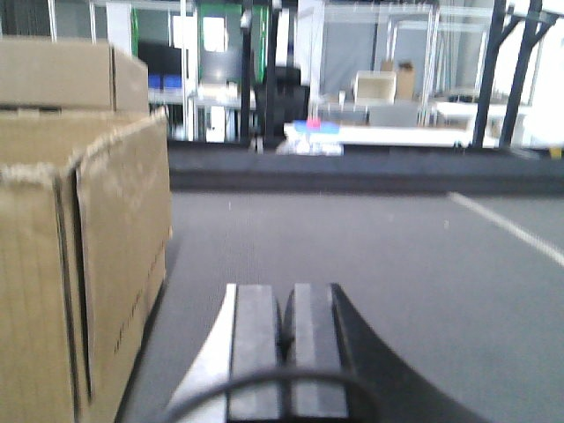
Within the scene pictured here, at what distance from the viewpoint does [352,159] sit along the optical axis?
0.95m

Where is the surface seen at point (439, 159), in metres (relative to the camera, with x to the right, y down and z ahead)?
(0.348, -0.081, 0.970)

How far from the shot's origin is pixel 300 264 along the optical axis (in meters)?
0.59

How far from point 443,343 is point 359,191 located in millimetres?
553

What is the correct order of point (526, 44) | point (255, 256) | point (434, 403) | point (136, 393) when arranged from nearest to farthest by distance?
point (434, 403) < point (136, 393) < point (255, 256) < point (526, 44)

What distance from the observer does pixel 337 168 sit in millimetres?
943

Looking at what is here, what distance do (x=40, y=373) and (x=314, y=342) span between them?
0.21m

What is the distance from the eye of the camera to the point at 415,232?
2.391 ft

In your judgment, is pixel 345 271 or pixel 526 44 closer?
pixel 345 271

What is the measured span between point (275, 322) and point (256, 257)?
0.52 m

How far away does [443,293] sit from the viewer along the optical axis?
20.66 inches

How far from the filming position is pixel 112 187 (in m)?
0.29

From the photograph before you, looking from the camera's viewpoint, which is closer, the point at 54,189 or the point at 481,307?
the point at 54,189

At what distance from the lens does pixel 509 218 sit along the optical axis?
0.81 metres

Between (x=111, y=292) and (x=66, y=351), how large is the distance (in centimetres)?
6.0

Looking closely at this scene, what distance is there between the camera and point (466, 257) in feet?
2.07

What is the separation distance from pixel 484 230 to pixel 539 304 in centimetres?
25.7

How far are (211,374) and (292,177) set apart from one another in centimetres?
87.0

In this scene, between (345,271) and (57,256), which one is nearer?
(57,256)

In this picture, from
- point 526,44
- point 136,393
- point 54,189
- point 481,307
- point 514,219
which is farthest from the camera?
point 526,44

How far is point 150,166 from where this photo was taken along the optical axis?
42.0 centimetres

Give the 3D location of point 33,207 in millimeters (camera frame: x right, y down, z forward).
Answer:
(-122, 5, 215)

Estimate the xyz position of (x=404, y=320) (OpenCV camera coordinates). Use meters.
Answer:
(0.130, 0.131, 0.464)
